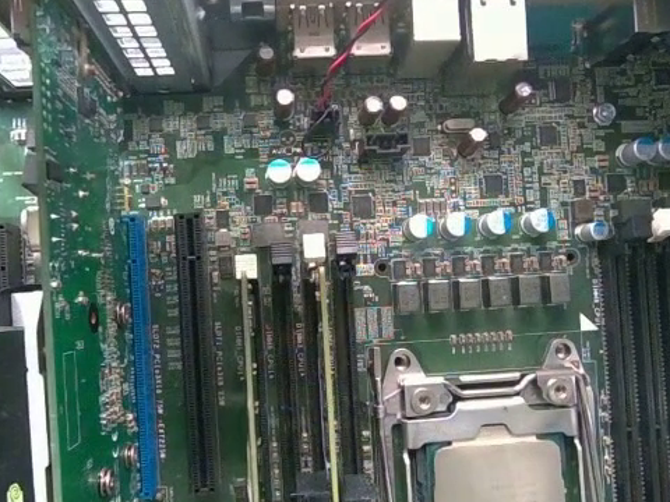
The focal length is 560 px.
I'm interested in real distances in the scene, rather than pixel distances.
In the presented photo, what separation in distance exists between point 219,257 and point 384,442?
0.08 meters

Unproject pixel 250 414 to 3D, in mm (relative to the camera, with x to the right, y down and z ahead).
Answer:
(-24, 47, 154)

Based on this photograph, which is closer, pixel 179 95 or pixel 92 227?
pixel 92 227

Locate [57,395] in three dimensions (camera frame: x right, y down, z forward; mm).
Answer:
(-57, 30, 109)

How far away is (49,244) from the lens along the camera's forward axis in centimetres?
11.0

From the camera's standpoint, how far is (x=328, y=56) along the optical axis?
0.18 meters

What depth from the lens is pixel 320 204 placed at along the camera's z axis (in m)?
0.19

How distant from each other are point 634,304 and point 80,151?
182 millimetres

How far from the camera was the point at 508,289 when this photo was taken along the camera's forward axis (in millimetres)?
188

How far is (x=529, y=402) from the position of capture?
7.35 inches

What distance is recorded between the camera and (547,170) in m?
0.20

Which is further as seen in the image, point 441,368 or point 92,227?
point 441,368

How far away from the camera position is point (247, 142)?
189 millimetres

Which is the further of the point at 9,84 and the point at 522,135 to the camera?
the point at 522,135

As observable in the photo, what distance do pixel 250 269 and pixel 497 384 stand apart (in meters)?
0.09

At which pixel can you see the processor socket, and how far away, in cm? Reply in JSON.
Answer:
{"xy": [500, 480], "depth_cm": 18.0}

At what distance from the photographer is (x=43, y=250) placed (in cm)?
11.0

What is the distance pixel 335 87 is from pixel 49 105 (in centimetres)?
9.9
